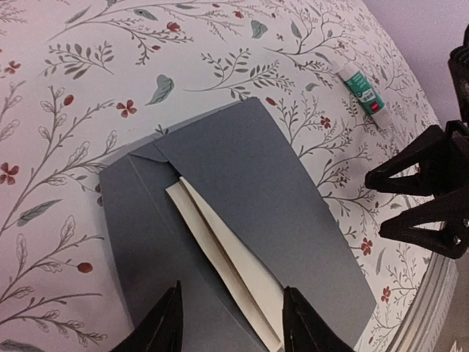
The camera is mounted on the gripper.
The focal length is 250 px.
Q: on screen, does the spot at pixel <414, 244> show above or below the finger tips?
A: above
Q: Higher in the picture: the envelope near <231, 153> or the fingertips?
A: the envelope near <231, 153>
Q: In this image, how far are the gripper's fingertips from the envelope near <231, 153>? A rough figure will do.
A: 9 cm
